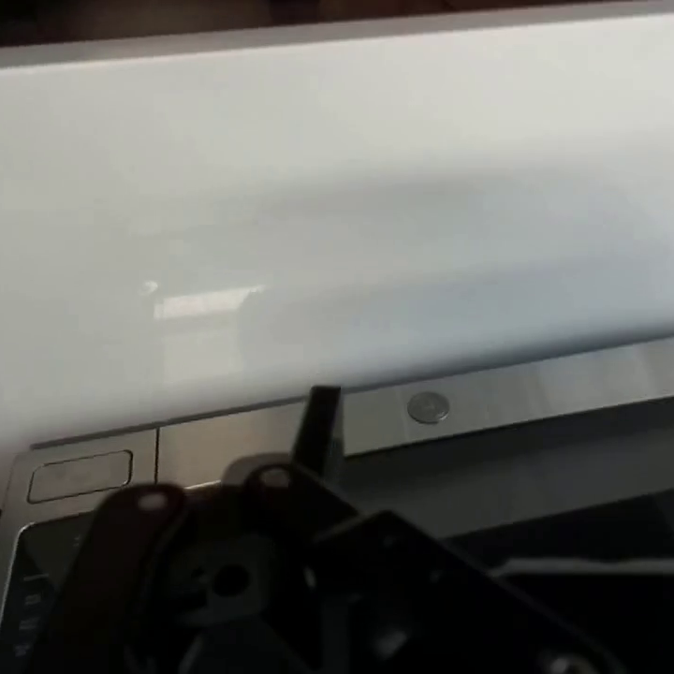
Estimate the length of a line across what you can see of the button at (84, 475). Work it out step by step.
Actual size: about 6.9 cm
Endpoints: (30, 485), (130, 467)
Size in pixels = sqrt((130 - 30)^2 + (485 - 467)^2) = 102 px
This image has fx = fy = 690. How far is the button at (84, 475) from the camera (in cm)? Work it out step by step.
Distance from the camera = focal length * actual size / size in pixels = 690 * 6.9 / 102 = 46.7 cm
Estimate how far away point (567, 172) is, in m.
0.453
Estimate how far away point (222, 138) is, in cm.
39.1
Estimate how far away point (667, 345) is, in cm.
54.9
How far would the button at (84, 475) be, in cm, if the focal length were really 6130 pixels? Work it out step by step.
Distance from the camera = focal length * actual size / size in pixels = 6130 * 6.9 / 102 = 414.7 cm
